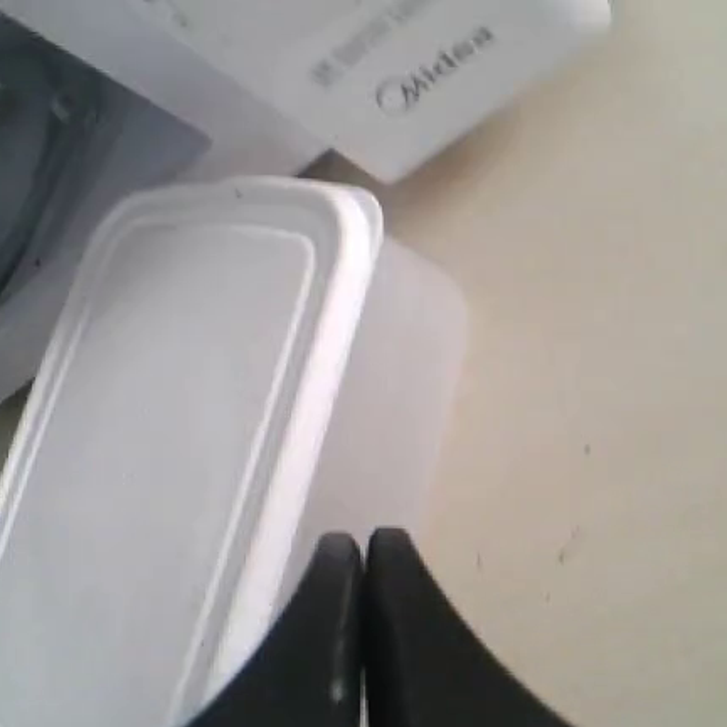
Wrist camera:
Does the Midea logo @ <416, 68> appear on the left or right relative to the tool tip? right
Does reaching the container @ <147, 487> mean moving the hand left or right? left
if the hand moves 15 cm straight ahead, does it still fall short of the container @ <147, 487>
Reply YES or NO. NO
